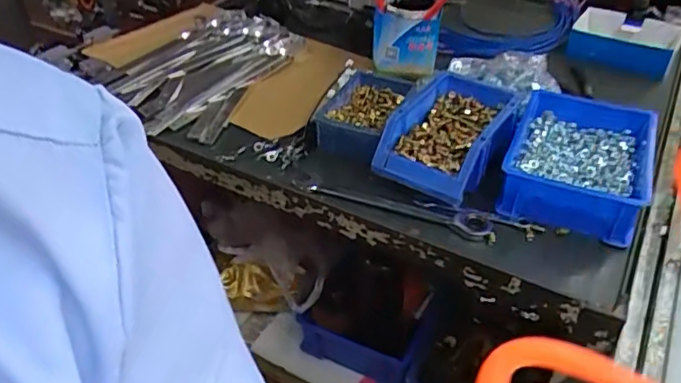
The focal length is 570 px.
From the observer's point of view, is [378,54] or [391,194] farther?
[378,54]

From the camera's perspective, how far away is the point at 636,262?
577mm

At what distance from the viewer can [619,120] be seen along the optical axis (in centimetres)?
69.1

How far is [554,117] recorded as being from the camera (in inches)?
28.52

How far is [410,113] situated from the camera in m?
0.66

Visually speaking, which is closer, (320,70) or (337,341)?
(337,341)

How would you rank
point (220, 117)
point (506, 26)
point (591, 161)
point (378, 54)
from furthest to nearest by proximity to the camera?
point (506, 26)
point (378, 54)
point (220, 117)
point (591, 161)

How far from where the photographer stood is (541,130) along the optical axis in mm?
713

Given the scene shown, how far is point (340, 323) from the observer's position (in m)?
0.92

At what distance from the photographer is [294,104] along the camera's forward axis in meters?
1.17

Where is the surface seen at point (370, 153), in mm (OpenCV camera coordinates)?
(36, -45, 682)

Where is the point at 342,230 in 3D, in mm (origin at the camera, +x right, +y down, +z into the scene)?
(2, 45, 652)

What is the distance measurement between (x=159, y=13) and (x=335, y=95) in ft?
6.85

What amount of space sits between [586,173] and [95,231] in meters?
0.60

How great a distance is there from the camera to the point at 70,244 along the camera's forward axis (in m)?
0.18

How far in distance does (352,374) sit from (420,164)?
1.493 feet

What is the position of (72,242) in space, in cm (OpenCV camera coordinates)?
(-8.3, 1.6, 17.7)

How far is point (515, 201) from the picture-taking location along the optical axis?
0.61 metres

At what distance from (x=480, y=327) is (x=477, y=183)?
457 millimetres

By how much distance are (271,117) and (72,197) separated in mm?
1070

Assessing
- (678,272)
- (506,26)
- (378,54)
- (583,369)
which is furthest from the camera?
(506,26)

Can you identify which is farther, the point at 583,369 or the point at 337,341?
the point at 337,341

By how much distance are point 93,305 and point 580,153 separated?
2.118ft
